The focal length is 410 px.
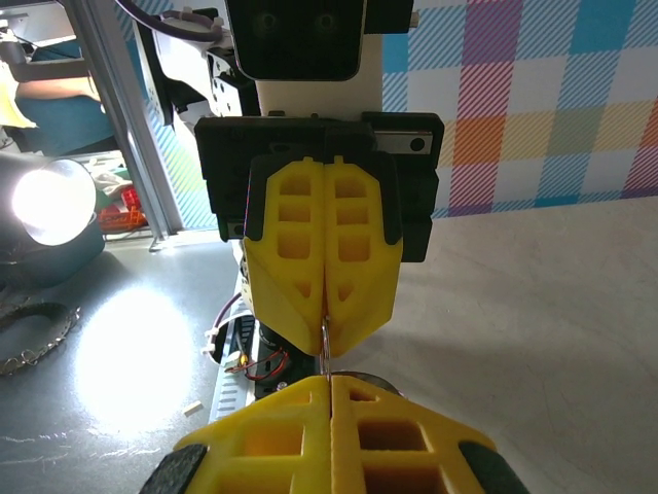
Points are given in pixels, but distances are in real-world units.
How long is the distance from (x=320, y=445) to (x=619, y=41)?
0.828 meters

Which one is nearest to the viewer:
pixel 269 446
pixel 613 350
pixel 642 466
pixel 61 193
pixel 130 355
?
pixel 269 446

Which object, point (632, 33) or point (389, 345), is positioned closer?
point (389, 345)

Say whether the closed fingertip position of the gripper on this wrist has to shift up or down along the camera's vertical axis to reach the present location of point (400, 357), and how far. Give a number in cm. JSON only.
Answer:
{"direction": "down", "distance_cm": 9.7}

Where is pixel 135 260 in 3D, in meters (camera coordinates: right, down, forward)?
(-0.336, 0.022, 0.715)

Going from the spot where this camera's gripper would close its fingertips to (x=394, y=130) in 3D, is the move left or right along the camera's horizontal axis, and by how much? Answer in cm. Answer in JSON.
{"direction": "right", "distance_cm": 2.8}

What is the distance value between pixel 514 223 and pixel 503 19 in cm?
32.6

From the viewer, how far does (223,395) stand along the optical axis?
0.467 meters

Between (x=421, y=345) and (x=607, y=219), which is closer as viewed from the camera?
(x=421, y=345)

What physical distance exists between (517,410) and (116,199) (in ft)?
2.825

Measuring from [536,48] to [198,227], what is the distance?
667 millimetres

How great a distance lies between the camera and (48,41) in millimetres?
783

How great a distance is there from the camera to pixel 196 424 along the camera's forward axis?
1.436ft

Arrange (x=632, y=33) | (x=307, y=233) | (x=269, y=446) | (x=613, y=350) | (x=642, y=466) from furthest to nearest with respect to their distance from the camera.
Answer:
(x=632, y=33) → (x=613, y=350) → (x=642, y=466) → (x=307, y=233) → (x=269, y=446)

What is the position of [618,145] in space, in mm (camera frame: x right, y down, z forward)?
(545, -191, 741)

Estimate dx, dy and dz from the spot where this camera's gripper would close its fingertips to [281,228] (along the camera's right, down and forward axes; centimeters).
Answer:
(-1.5, -4.1, 3.5)

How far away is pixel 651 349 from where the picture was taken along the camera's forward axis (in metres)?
0.463

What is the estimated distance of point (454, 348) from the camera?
0.492m

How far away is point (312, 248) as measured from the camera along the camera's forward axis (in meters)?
0.124

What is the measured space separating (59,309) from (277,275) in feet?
2.088

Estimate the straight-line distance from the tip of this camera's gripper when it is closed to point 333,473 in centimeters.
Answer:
3.7

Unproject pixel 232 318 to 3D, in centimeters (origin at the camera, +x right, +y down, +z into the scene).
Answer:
(-12.8, 9.8, 56.8)

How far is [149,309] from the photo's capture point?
60.3 centimetres

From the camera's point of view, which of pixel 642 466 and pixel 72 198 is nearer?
pixel 642 466

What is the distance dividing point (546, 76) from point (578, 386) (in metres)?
0.500

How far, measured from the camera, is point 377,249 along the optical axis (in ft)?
0.409

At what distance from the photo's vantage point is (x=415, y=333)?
518mm
